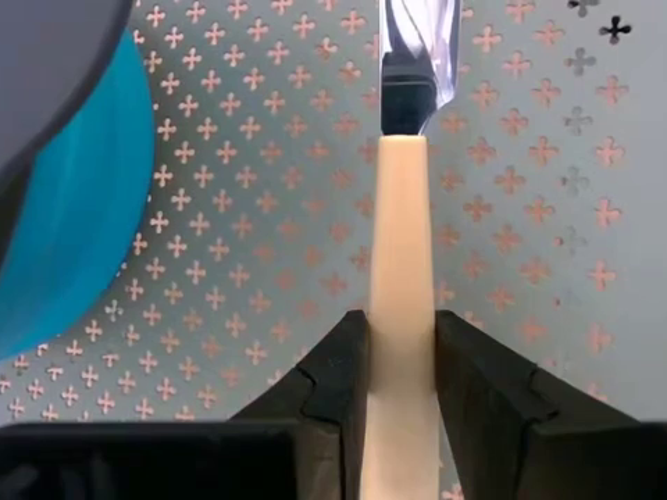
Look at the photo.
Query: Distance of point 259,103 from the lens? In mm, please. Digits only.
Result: 144
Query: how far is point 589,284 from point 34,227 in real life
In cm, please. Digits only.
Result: 12.8
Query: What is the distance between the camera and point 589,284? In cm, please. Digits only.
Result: 11.3
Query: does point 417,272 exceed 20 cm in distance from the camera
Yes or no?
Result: no
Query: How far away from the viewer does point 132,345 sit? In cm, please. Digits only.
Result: 15.5
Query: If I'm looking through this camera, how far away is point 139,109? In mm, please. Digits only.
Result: 138
